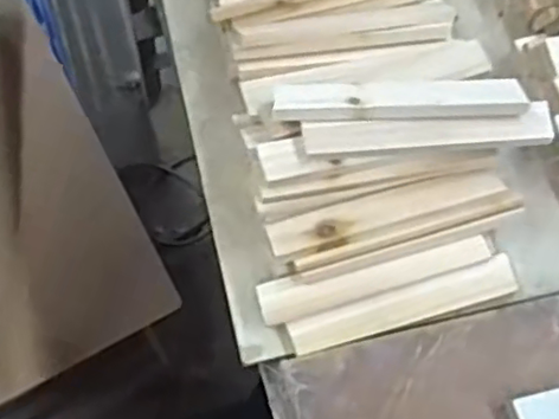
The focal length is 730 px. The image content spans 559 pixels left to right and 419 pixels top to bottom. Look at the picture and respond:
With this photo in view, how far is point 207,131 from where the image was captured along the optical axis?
1.750 ft

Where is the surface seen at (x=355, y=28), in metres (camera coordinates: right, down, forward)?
(0.055, -0.130, 0.530)

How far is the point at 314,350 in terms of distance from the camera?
1.547ft

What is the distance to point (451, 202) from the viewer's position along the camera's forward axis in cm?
47.9

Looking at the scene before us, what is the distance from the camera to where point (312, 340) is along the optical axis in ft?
1.549

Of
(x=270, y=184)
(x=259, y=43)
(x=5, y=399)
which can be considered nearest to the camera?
(x=270, y=184)

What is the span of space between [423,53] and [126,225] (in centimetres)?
43.1

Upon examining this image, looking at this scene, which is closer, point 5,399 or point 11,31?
point 5,399

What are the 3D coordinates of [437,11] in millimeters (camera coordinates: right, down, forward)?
(115, -144, 535)

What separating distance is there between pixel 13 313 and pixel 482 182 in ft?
1.698

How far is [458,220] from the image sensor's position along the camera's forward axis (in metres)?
0.481

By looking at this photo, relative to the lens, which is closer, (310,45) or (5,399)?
(310,45)

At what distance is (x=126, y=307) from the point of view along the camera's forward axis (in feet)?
2.616

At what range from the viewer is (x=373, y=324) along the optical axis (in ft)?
1.567

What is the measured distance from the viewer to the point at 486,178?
0.478m

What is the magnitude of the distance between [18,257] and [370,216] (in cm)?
46.6

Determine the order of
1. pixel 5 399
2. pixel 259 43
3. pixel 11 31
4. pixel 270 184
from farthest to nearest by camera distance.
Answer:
pixel 11 31 > pixel 5 399 > pixel 259 43 > pixel 270 184

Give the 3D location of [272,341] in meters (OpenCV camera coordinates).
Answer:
(-0.004, 0.087, 0.482)

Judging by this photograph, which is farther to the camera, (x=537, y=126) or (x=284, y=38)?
(x=284, y=38)

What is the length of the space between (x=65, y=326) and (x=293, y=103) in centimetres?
44.1

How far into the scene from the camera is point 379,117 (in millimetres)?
459

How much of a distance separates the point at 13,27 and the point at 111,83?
452 millimetres

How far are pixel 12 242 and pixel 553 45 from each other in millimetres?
583
